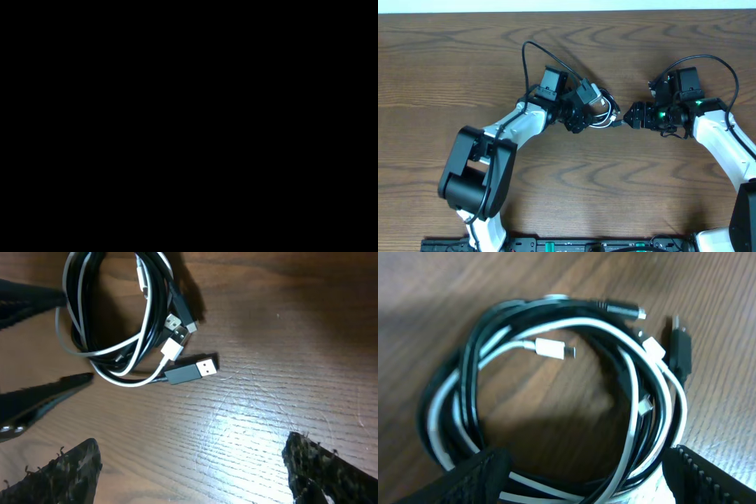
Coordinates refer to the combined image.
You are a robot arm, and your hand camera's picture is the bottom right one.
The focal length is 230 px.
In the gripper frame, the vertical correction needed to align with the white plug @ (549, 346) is 0.028 m up.
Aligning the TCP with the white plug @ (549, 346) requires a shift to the left.
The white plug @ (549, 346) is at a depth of 0.138 m.
